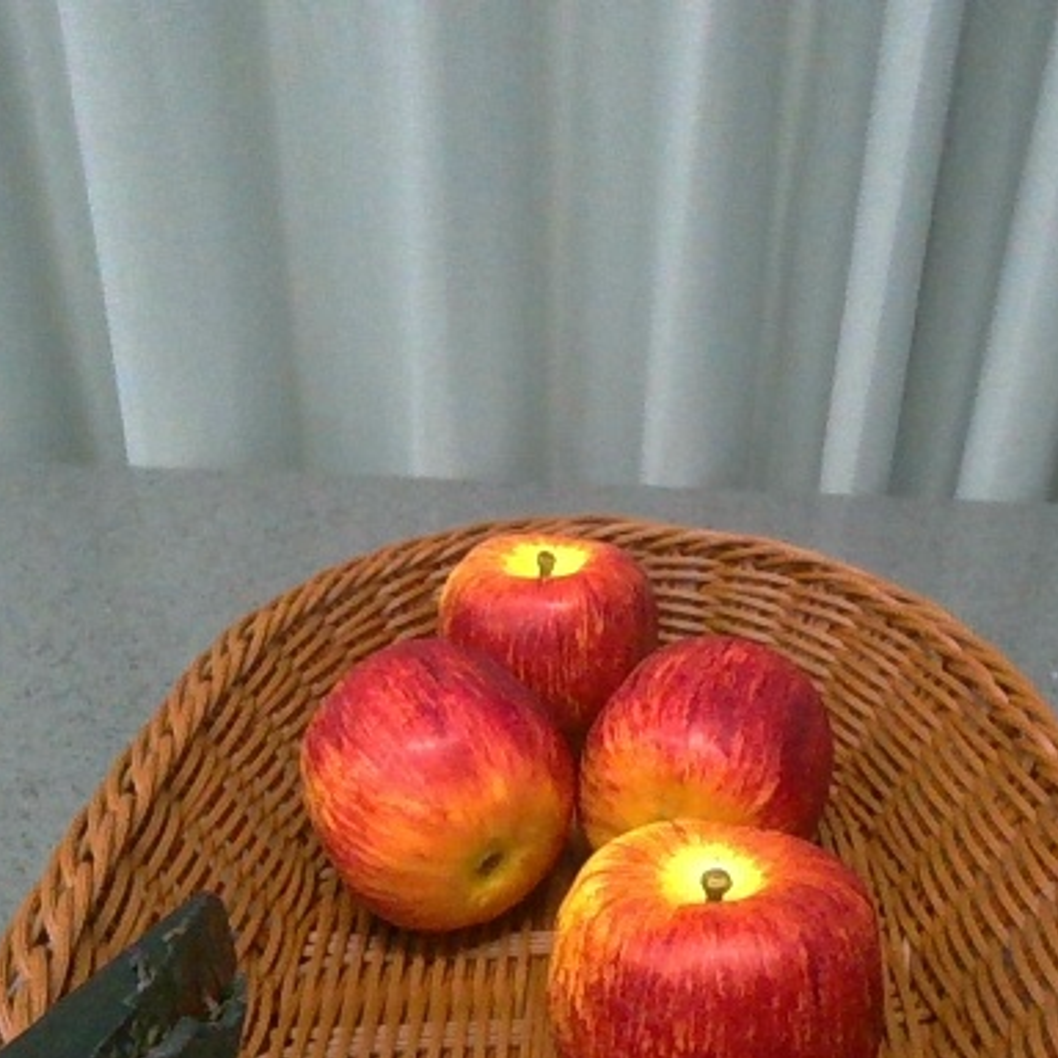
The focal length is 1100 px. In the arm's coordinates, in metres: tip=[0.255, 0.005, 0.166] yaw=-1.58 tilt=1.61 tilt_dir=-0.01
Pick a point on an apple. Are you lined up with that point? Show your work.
Apple: at (433, 764)
Where the gripper would land if lowered vertically: below the picture
Error right in the picture ≈ -0.042 m
Error up in the picture ≈ 0.141 m
Picture right, in the arm's axes = (cos(yaw), sin(yaw)) = (cos(-1.58), sin(-1.58)) = (-0.009, -1.000)
Picture up, in the arm's axes = (-sin(yaw), cos(yaw)) = (1.000, -0.009)
Move = error right × picture right + error up × picture up = -0.042 × (-0.009, -1.000) + 0.141 × (1.000, -0.009) = (0.141, 0.041) m
Goal = tip + move = (0.255, 0.005) + (0.141, 0.041) = (0.396, 0.046) m
Distance to move = √(0.141² + 0.041²) = 0.147 m
Lined up (within 0.02 m)? 0.147 ≥ 0.02, so no
